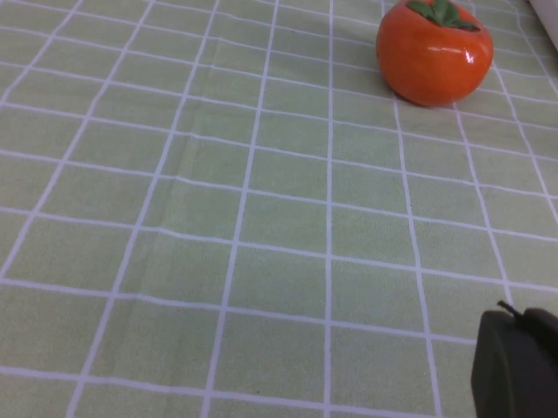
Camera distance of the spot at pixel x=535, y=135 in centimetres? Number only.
36.7

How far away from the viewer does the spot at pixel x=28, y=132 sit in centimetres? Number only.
29.2

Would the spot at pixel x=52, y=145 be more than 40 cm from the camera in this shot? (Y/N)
N

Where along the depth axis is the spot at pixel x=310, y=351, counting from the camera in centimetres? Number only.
22.1

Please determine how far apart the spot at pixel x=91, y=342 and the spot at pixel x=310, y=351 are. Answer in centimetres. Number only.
8.8

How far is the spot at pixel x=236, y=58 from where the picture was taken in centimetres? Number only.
37.7

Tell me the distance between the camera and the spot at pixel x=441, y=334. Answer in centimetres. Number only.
23.7

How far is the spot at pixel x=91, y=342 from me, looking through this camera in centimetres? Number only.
21.1

